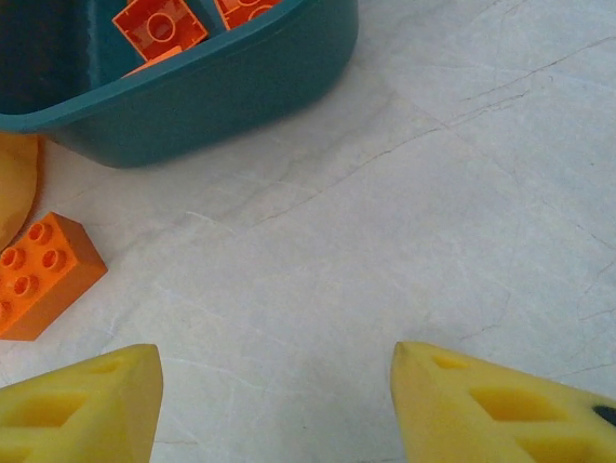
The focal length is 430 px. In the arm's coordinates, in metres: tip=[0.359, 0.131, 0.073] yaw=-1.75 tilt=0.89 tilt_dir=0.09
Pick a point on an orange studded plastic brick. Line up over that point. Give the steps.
Orange studded plastic brick: pixel (36, 274)
Spot straight below the gripper: (329, 370)
Gap right in the image ≈ -0.117 m
Gap up in the image ≈ 0.039 m
Image right, in the arm's axes = (cos(yaw), sin(yaw)) = (cos(-1.75), sin(-1.75)) = (-0.178, -0.984)
Image up, in the arm's axes = (-sin(yaw), cos(yaw)) = (0.984, -0.178)
Move = gap right · image right + gap up · image up = -0.117 · (-0.178, -0.984) + 0.039 · (0.984, -0.178) = (0.059, 0.108) m
Target = tip + move = (0.359, 0.131) + (0.059, 0.108) = (0.418, 0.239) m
Distance to move = √(0.059² + 0.108²) = 0.123 m
Lined up before moving (within 0.02 m)? 0.123 ≥ 0.02, so no
